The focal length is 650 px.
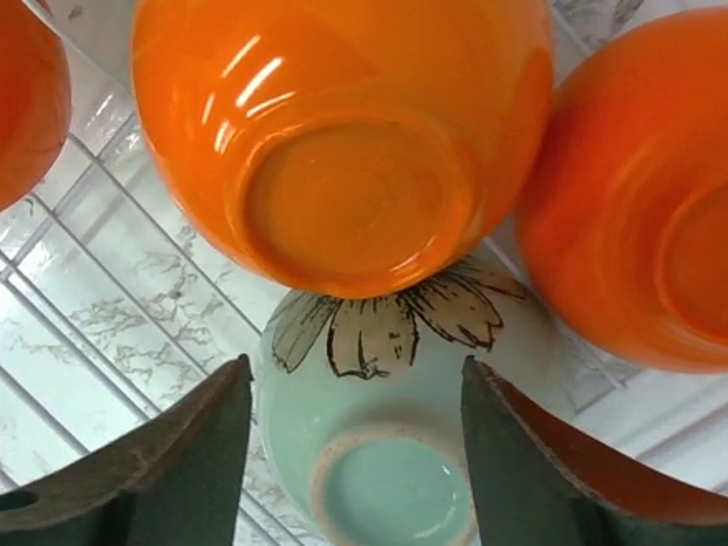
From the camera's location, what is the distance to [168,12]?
0.146m

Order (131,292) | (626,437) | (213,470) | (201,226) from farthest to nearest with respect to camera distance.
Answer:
(131,292), (626,437), (201,226), (213,470)

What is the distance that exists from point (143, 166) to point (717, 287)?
0.211m

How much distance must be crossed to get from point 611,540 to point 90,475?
0.212ft

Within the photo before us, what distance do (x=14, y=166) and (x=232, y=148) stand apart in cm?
9.4

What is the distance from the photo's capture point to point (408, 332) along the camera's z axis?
194mm

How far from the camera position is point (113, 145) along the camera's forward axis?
26.4 centimetres

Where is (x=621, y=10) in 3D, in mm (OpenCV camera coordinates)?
(84, -86, 213)

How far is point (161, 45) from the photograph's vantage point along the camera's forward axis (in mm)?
148

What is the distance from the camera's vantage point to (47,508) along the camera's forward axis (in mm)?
71

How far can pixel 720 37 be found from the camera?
0.162 meters

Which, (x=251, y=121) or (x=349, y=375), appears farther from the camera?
(x=349, y=375)

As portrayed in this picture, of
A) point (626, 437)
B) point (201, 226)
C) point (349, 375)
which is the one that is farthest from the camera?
point (626, 437)

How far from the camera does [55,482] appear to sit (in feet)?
0.273

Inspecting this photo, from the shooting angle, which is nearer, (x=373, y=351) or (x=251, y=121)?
(x=251, y=121)

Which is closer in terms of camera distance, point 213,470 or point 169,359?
point 213,470

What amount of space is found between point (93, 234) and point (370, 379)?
15.6 centimetres

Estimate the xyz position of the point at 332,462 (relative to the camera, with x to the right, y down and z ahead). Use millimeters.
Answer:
(-9, 55, 186)

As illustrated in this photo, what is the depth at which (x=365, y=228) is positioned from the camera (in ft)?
0.501

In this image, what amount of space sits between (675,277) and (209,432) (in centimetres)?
12.1

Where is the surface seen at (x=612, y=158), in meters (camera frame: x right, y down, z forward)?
(0.064, -0.029, 0.168)

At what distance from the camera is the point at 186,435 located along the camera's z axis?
0.327 ft

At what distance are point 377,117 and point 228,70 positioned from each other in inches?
1.33
